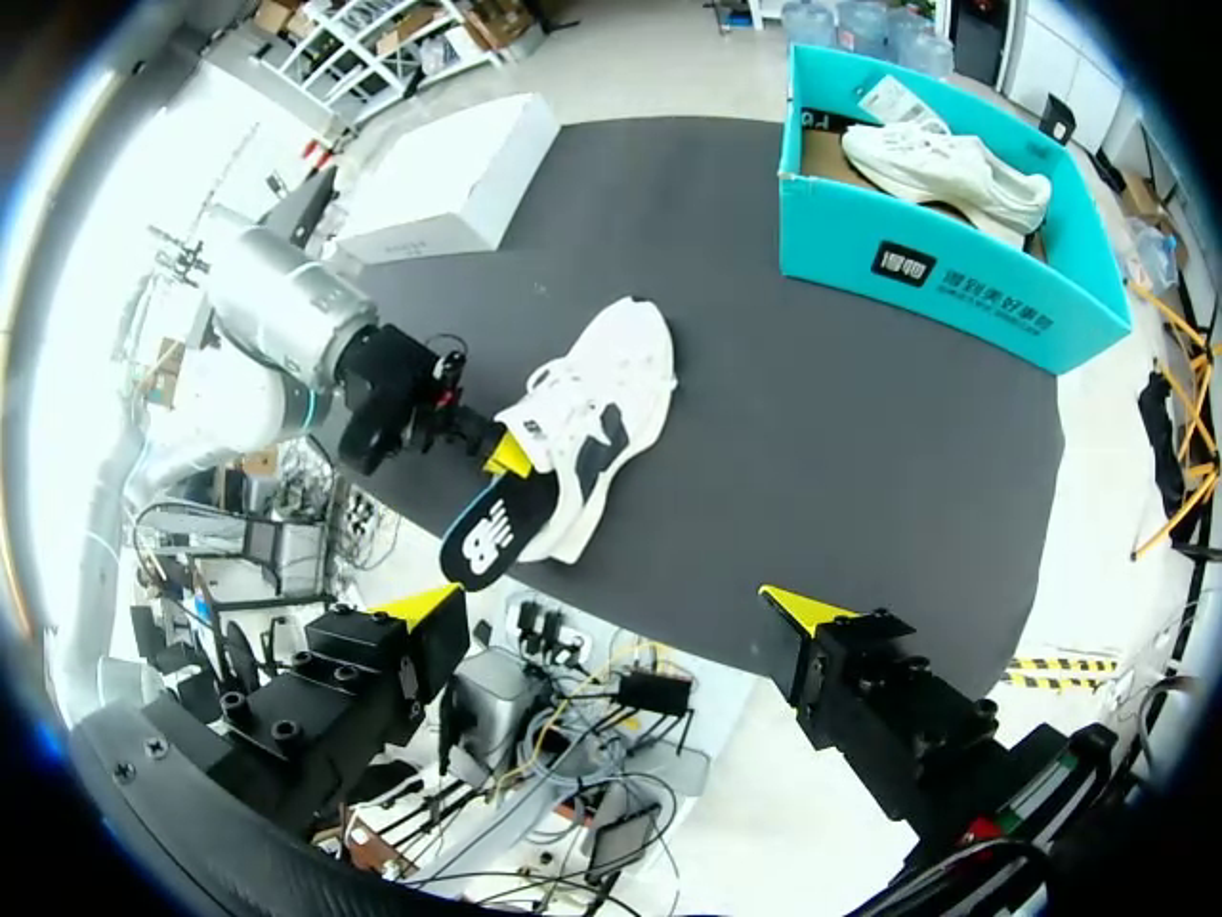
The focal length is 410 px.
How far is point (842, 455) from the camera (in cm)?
34.9
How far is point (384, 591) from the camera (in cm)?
150.7
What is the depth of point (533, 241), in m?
0.51
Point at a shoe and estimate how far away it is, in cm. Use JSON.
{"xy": [608, 383], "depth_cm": 35.7}
